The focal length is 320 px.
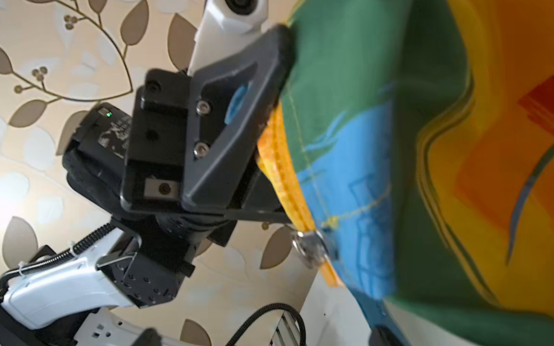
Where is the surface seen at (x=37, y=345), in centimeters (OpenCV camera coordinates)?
(-27.3, 18.3, 36.3)

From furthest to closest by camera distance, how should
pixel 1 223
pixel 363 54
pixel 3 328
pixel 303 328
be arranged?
pixel 1 223 → pixel 303 328 → pixel 3 328 → pixel 363 54

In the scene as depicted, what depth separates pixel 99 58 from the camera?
27.64 inches

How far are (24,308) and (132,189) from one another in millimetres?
290

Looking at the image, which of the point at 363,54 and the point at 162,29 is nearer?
the point at 363,54

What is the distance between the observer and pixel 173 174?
0.574ft

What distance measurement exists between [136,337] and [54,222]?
434mm

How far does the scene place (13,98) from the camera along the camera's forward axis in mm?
669

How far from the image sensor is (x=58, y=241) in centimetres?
68.4

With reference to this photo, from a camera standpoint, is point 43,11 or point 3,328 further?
point 43,11

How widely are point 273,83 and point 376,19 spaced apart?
0.155ft

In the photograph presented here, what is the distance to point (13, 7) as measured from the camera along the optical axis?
670mm

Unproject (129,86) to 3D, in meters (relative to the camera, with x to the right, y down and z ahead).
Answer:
(-0.335, -0.186, 0.714)

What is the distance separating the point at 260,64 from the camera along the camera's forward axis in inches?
4.56

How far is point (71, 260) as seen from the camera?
1.019ft

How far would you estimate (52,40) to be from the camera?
0.685 m

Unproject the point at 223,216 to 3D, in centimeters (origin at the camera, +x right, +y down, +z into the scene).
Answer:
(-2.8, 2.1, 17.0)

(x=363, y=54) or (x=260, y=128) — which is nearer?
(x=363, y=54)

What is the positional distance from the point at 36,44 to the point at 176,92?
28.61 inches

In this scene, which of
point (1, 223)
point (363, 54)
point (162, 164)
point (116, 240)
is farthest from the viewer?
point (1, 223)

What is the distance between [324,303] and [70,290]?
1.408ft

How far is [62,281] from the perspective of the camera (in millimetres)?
310

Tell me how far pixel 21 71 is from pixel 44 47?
69 millimetres
